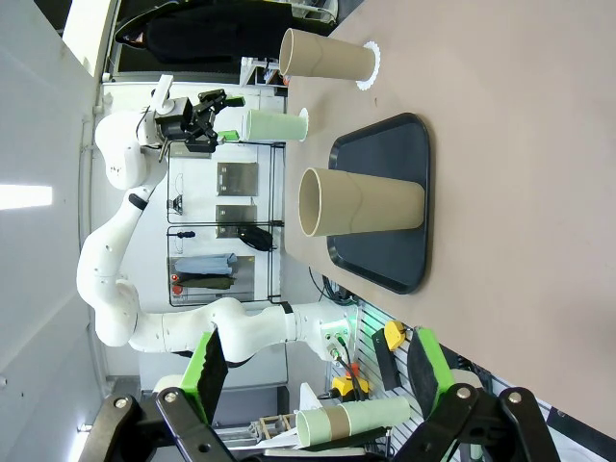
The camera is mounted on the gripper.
Q1. The surface at x=587, y=251 — depth? (Unit: feet) Just the number.
A1. 0.8

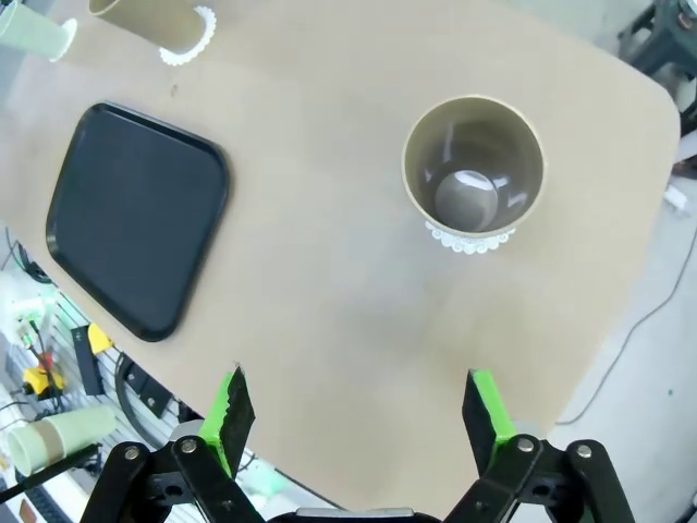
Q2. The surface at x=149, y=67 — depth? (Unit: feet) Just the number.
A2. 1.5

